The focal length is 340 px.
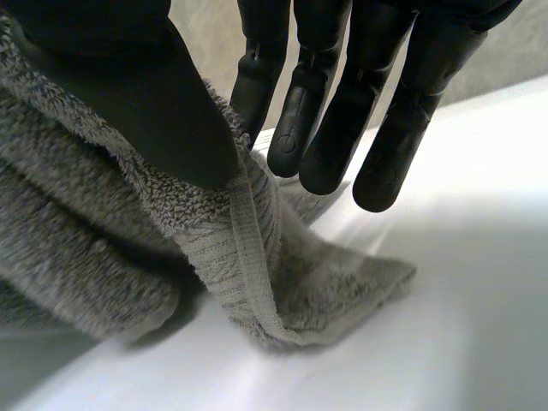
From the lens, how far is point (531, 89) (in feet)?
1.37

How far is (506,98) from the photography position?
1.404ft

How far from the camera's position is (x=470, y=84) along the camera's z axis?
0.52 metres

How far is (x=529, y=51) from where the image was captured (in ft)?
1.55

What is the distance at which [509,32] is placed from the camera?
1.565 ft

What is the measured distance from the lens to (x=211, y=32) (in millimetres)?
722

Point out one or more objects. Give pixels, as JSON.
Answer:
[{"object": "table", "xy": [462, 256]}, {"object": "towel", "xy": [86, 249]}]
